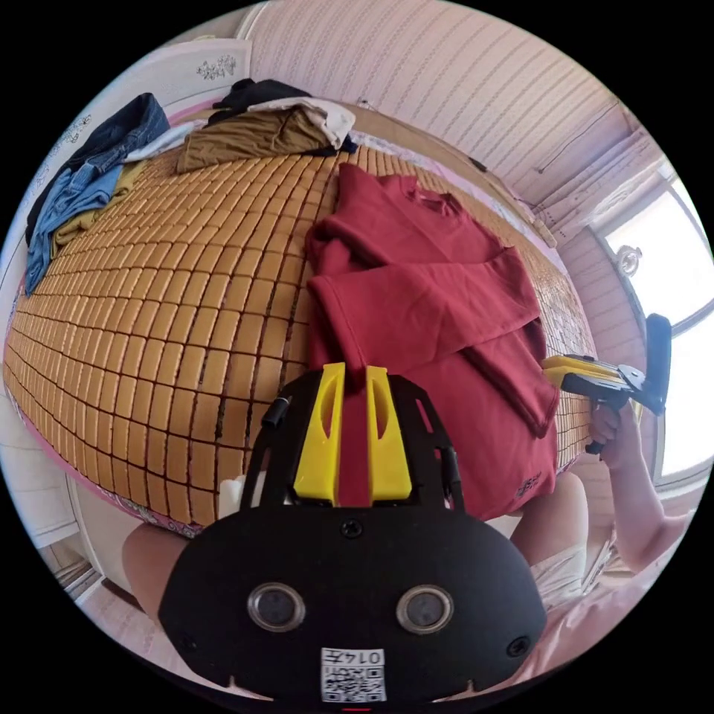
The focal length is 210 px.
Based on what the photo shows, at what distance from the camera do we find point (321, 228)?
8.43 inches

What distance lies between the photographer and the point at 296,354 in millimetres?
181

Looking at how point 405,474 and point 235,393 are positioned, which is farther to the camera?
point 235,393

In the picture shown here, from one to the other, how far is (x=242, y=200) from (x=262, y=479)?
1.105 ft

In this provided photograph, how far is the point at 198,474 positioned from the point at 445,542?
178mm

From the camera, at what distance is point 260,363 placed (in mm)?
167

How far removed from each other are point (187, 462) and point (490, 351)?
34.6cm

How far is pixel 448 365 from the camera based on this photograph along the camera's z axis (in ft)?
0.733

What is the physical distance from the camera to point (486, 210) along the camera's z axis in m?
0.505

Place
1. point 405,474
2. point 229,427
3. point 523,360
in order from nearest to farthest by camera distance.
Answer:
1. point 405,474
2. point 229,427
3. point 523,360

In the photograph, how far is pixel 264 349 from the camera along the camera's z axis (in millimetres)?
172

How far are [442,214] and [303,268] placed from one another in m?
0.337

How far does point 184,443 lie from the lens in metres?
0.127

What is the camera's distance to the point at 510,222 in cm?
58.4

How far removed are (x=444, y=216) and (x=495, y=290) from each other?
0.193 meters

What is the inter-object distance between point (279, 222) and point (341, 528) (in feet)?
0.981

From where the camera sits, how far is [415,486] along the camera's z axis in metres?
0.062

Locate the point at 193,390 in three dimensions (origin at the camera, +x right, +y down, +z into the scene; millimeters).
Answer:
(-139, 21, 142)

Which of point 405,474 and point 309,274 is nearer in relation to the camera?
point 405,474

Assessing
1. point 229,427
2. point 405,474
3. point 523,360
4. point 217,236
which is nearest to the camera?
point 405,474

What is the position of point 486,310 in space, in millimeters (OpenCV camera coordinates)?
(182, -78, 263)

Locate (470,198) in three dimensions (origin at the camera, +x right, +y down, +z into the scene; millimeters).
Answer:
(358, -535, 489)

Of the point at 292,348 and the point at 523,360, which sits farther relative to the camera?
the point at 523,360
